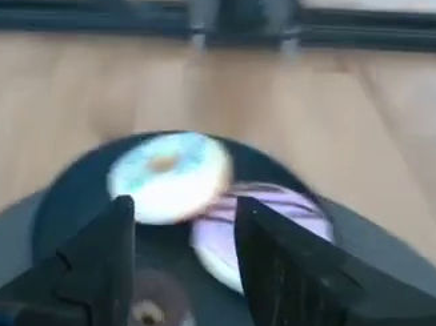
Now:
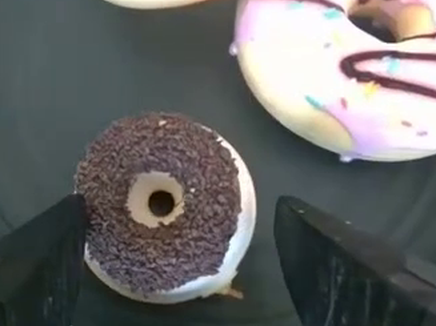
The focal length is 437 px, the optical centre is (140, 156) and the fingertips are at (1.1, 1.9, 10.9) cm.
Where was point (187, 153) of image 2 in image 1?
[165, 285]
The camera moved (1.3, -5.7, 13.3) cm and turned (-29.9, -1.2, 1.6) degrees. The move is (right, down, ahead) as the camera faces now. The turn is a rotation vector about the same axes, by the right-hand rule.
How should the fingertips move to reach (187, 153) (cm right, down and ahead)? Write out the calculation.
In image 1: (165, 285)
Lens distortion: small
Corrected for the turn = (165, 285) rotated by (29.9, 1.2, -1.6) degrees = (174, 51)
Parallax in y = 51 − 153 = -102 px
Pixels from centre = 51 − 156 = -105 px
Depth = (focal length × move down − pixels from centre × move ahead) ÷ parallax = (437 × (-5.7) − (-105) × 13.3) ÷ (-102) = (-2490.9 − (-1396.5)) ÷ (-102) = -1094.4 ÷ (-102) = 10.7 cm
Right of the camera = (x − centre x) × depth ÷ focal length = (187 − 140) × 10.7 ÷ 437 = 1.2 cm
Down from the camera = (y − centre y) × depth ÷ focal length = (153 − 156) × 10.7 ÷ 437 = -0.1 cm
From the fingertips = (right, down, depth) − fingertips = (1.2, -0.1, 10.7) − (1.1, 1.9, 10.9) = (0.1, -2.0, -0.2) cm
Would closing now pinch that exact spot? no
